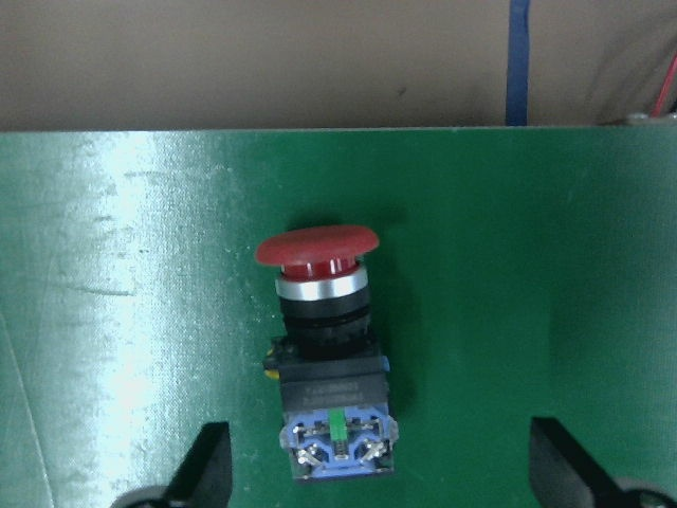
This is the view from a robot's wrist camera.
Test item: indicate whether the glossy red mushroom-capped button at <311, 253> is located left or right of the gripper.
left
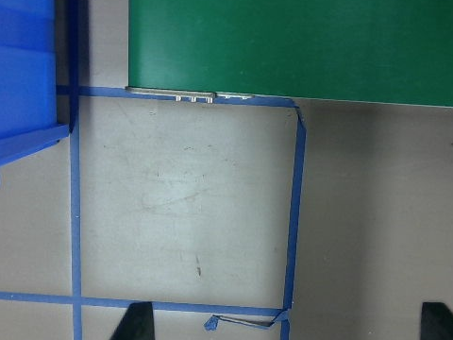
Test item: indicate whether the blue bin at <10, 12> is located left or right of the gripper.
left
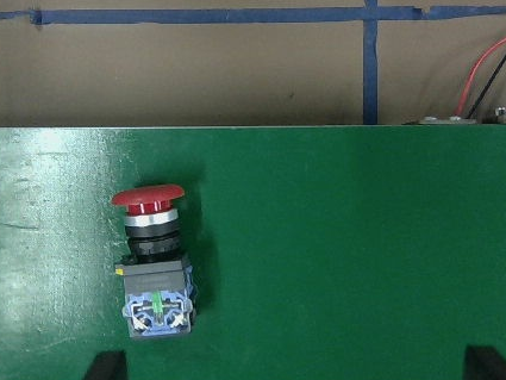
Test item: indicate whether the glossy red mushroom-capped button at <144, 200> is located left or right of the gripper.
left
